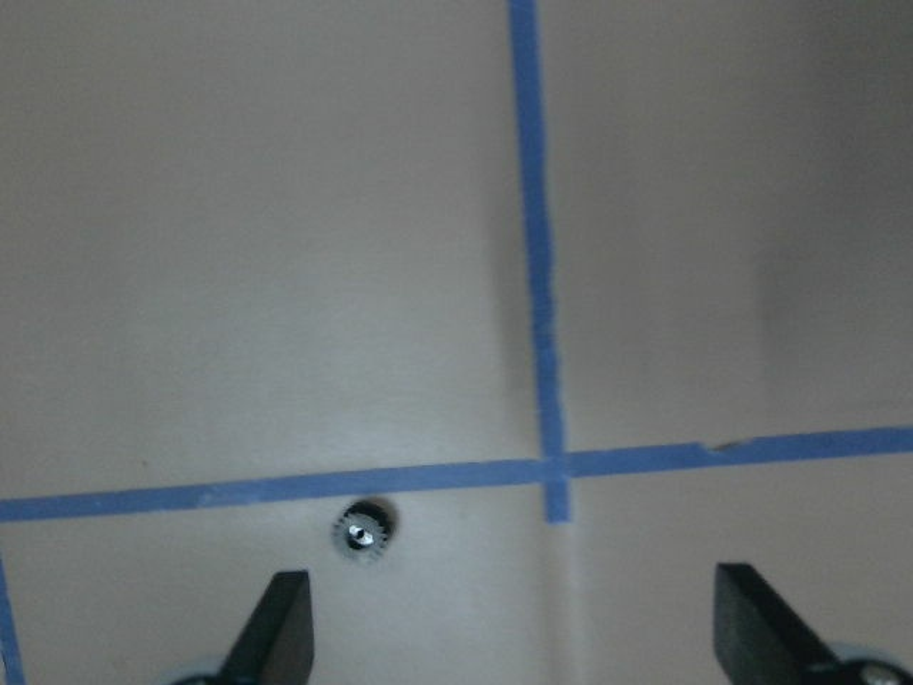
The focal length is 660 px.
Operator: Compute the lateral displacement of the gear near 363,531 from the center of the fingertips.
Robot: Around 0.050m to the left.
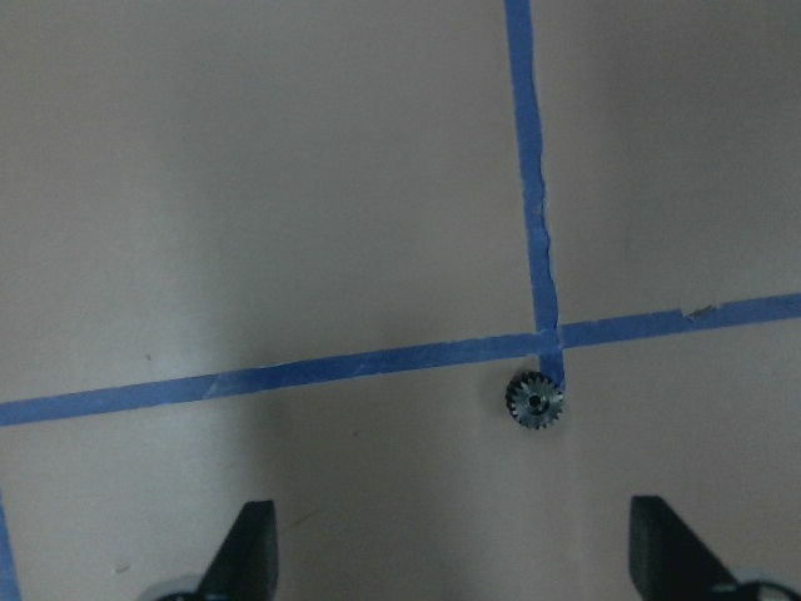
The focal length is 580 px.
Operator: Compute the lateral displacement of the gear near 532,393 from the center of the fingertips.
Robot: Around 0.038m to the right.
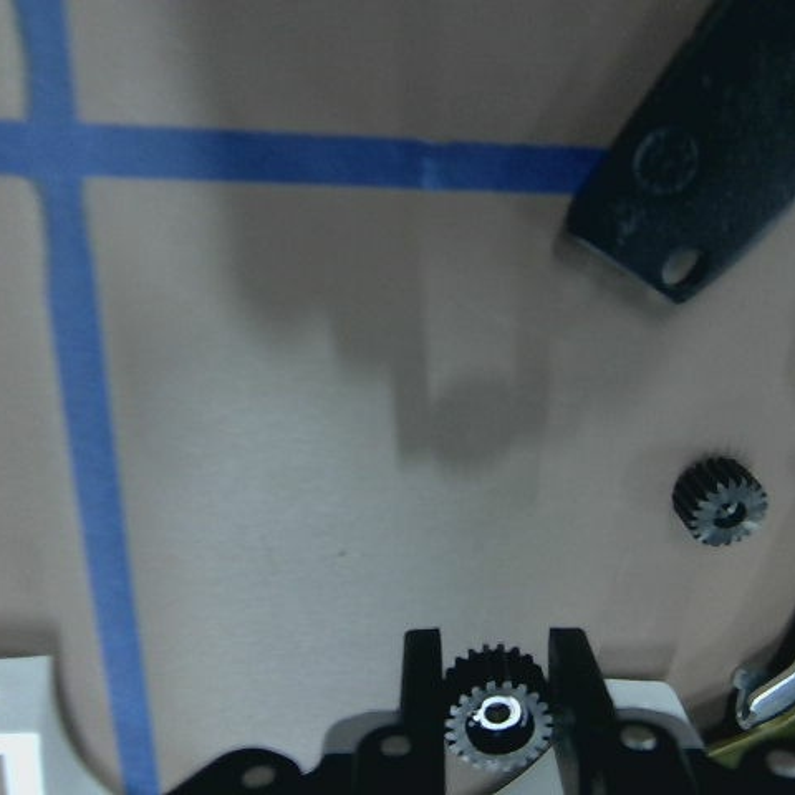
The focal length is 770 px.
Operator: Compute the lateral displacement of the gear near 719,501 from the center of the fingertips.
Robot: Around 0.060m to the right.
